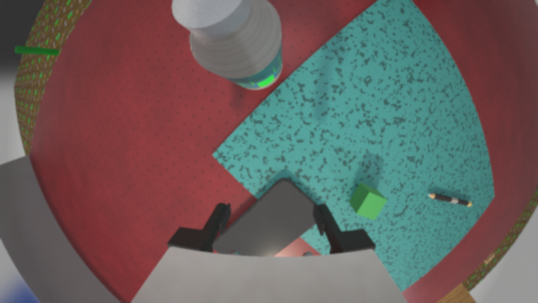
Operator: Give the distance from the end effector fingertips to the pencil.
A: 16 in B: 24 in C: 10 in
Robot: C
Operator: whats the distance to the bottle from the gripper fingers
[inches] A rough figure will do.
Robot: 5 in
Operator: Could you estimate how far pixel (473, 193) is from the fingertips of the gripper?
A: 14 in B: 6 in
Robot: A
Operator: In a straight line, how far is the cube from the fingertips (inches)? A rough figure will do.
Robot: 4 in
Operator: If I want the fingers aimed exactly at pixel (413, 86), how do I shift them without going forward?
A: 6 in left / 5 in up B: 6 in right / 5 in up C: 6 in left / 5 in down D: 6 in right / 5 in down
Robot: B
Operator: What is the phone's position relative to the fingertips, in the tool frame?
A: 0 in left / 2 in up / 2 in forward B: 0 in left / 2 in down / 2 in forward
Robot: B
